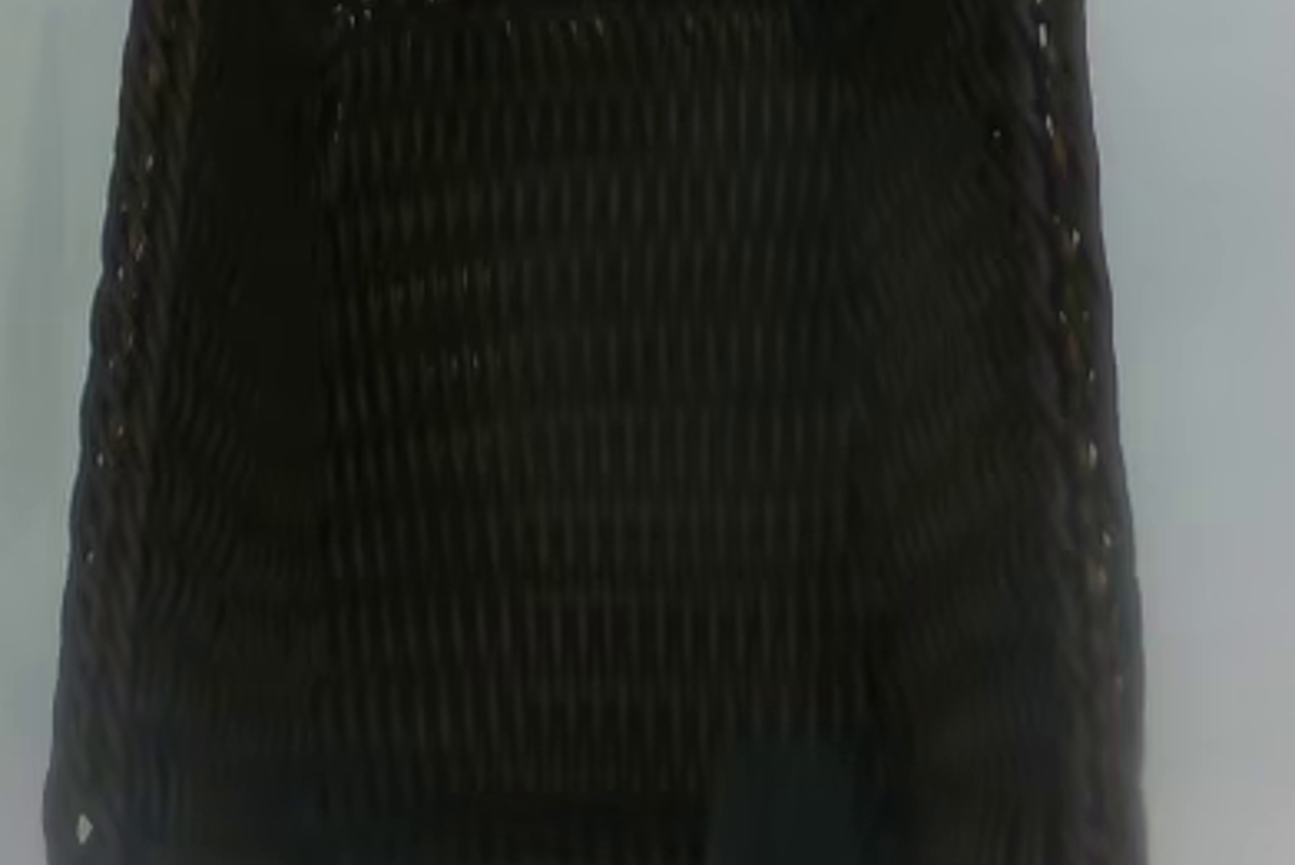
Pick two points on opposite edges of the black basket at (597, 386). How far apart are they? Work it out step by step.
True size ≈ 20.0 cm
Edges: (95, 357), (1109, 345)
Size in the image = √((1109 - 95)² + (357 - 345)²) = 1014 px
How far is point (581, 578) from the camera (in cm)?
46.6
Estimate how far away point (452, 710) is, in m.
0.46
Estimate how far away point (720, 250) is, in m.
0.50
